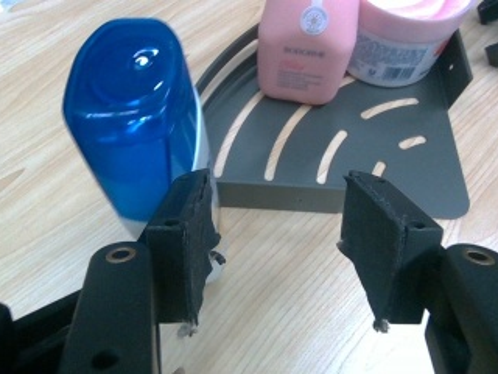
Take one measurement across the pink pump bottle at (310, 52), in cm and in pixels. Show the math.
Physical size: about 6.8 cm
Endpoints: (257, 52), (350, 52)
Apparent size = 350 - 257 = 93 px
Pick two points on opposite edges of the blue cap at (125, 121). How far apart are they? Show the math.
Physical size: about 3.6 cm
Endpoints: (74, 137), (195, 100)
Apparent size = sqrt((195 - 74)^2 + (137 - 100)^2) = 127 px
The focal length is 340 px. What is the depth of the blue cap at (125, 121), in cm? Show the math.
Distance = focal length * physical size / apparent size = 340 * 3.6 / 127 = 9.6 cm
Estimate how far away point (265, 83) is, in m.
0.278
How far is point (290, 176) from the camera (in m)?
0.265
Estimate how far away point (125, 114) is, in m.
0.089
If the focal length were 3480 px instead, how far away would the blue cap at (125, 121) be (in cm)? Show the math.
Distance = focal length * physical size / apparent size = 3480 * 3.6 / 127 = 98.6 cm
